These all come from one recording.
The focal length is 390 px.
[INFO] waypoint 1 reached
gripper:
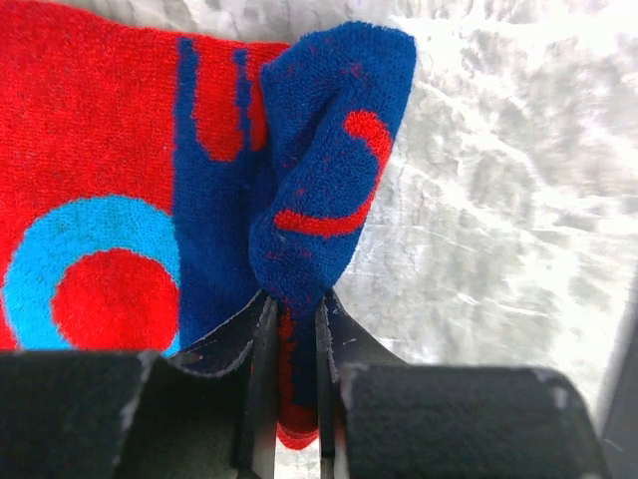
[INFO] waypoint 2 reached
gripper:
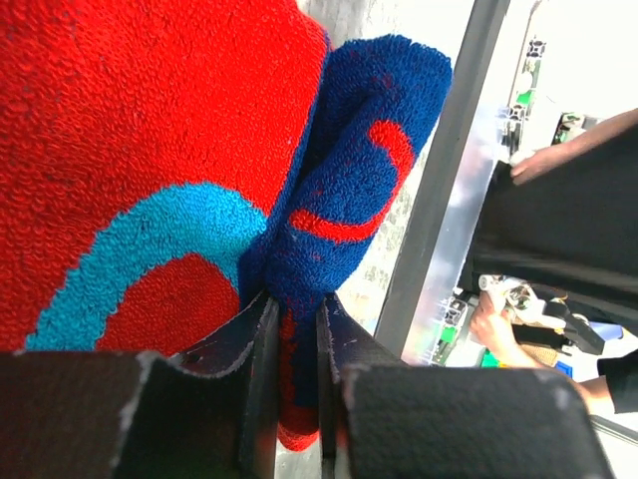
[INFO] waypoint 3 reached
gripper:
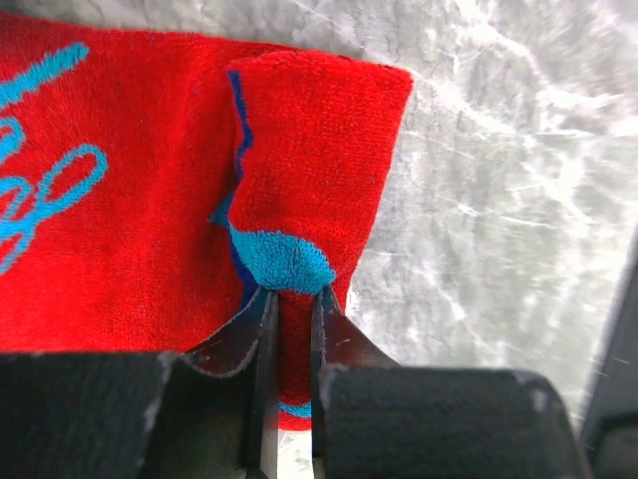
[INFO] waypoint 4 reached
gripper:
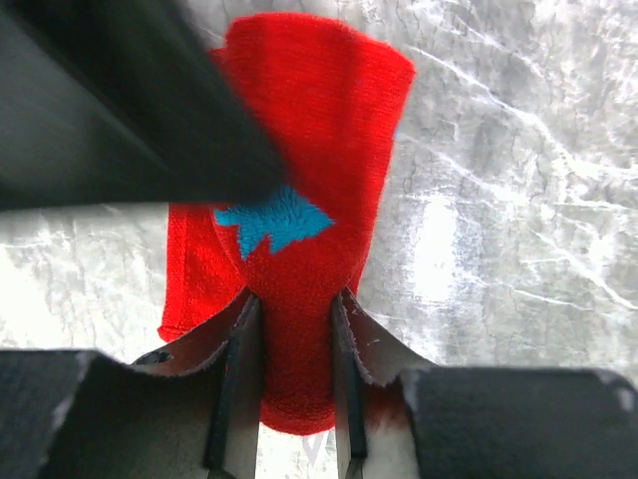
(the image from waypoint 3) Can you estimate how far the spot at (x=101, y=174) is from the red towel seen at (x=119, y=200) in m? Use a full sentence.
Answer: The distance from the red towel seen at (x=119, y=200) to the spot at (x=101, y=174) is 0.010 metres.
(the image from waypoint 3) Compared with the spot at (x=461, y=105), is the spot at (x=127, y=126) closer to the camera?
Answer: yes
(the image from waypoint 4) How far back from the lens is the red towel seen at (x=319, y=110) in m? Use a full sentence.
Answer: The range from the camera to the red towel seen at (x=319, y=110) is 0.118 metres.
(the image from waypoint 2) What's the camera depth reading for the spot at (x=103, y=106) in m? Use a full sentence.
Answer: The spot at (x=103, y=106) lies at roughly 0.072 metres from the camera.
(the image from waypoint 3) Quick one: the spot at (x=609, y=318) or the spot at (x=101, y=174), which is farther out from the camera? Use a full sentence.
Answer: Between the spot at (x=609, y=318) and the spot at (x=101, y=174), the one that lies farther from the camera is the spot at (x=609, y=318).
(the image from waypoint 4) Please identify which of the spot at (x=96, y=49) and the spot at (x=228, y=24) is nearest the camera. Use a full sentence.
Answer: Comparing how far the spot at (x=96, y=49) and the spot at (x=228, y=24) are from the camera, the nearer is the spot at (x=96, y=49).
